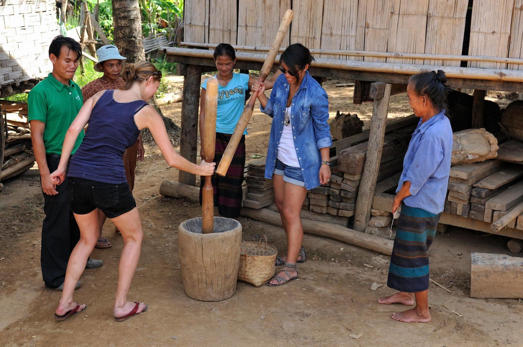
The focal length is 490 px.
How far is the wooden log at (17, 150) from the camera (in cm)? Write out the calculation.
Edge pixels: (3, 153), (31, 143)
Actual span ≈ 40.7 cm
Apparent span = √((31 - 3)² + (153 - 143)²) = 30 px
Distance from the camera = focal length × actual span / apparent span = 490 × 40.7 / 30 = 664.8 cm
